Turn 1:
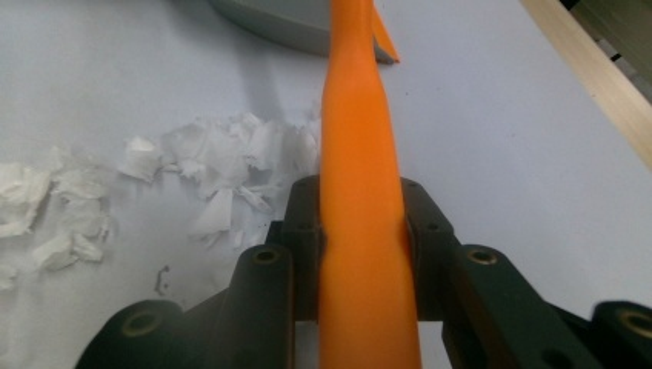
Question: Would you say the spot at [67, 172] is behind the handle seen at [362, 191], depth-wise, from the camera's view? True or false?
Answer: true

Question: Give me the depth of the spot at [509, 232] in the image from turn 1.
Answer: approximately 181 mm

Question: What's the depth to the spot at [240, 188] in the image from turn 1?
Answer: approximately 164 mm

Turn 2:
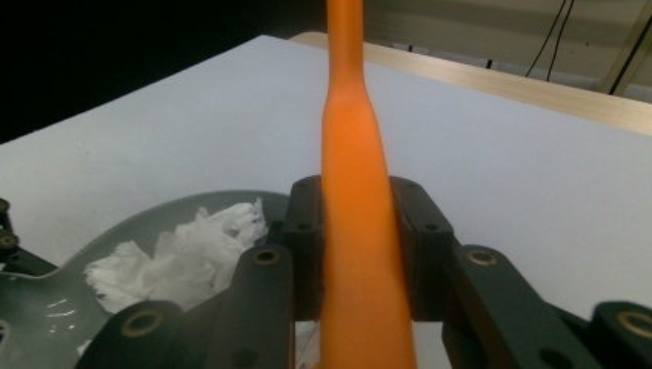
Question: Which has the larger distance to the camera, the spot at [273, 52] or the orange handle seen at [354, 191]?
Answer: the spot at [273, 52]

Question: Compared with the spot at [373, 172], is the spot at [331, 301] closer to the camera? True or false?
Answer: true

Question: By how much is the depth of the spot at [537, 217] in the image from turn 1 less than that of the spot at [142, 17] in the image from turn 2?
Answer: 507 mm

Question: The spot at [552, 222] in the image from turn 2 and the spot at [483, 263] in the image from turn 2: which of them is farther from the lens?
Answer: the spot at [552, 222] in the image from turn 2

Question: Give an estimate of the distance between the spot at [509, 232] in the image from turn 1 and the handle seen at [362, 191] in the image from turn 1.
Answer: approximately 147 mm

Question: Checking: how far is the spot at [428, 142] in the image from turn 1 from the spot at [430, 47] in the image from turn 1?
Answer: approximately 96 mm

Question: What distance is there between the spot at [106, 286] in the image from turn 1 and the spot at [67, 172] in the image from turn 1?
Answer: approximately 59 mm

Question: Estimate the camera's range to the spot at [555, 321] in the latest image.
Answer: approximately 51 mm

